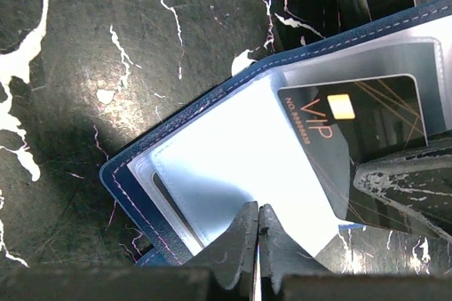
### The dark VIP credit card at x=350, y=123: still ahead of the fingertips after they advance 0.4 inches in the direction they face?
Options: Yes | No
Yes

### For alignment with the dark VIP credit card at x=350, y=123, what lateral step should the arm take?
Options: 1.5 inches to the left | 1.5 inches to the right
1.5 inches to the right

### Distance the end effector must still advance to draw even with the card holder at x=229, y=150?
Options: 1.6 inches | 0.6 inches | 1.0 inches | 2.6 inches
0.6 inches

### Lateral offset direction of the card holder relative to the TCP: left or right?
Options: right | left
left

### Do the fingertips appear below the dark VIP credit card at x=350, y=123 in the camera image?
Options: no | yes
yes

